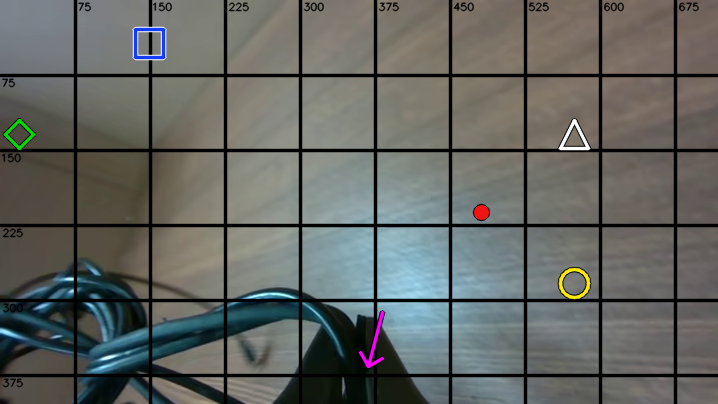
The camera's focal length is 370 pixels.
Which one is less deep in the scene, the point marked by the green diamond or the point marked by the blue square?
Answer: The point marked by the blue square is nearer.
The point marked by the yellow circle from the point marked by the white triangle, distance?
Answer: Roughly 3.0 in in a straight line.
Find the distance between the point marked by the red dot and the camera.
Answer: It's 8.2 in away.
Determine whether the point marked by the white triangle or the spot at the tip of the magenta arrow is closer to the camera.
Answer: It looks like the spot at the tip of the magenta arrow is nearer.
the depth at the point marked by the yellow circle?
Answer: Maybe 6.5 in.
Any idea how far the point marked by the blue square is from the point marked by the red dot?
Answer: Around 25.5 in.
